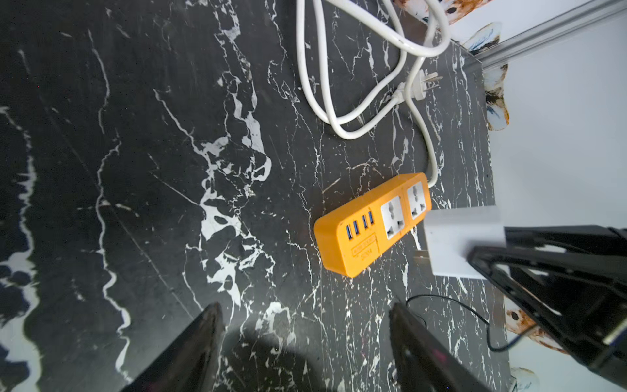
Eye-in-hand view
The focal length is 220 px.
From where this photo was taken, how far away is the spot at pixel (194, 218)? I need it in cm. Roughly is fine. 15 cm
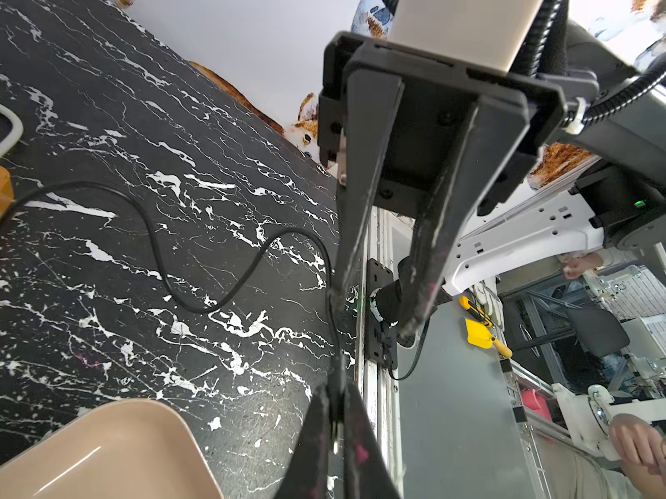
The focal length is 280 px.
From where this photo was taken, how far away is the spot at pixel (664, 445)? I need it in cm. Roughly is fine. 64 cm
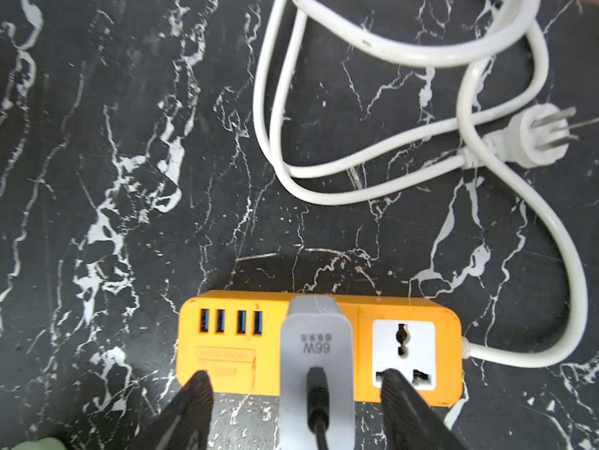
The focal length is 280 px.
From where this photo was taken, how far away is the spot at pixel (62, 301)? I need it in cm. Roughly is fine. 20 cm
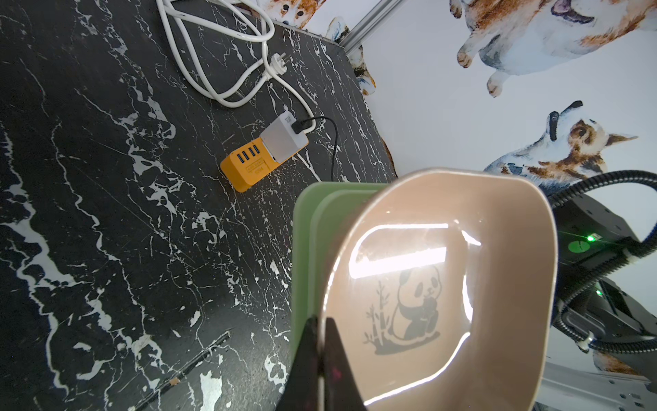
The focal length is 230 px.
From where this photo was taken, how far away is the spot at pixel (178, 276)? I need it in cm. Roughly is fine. 25 cm
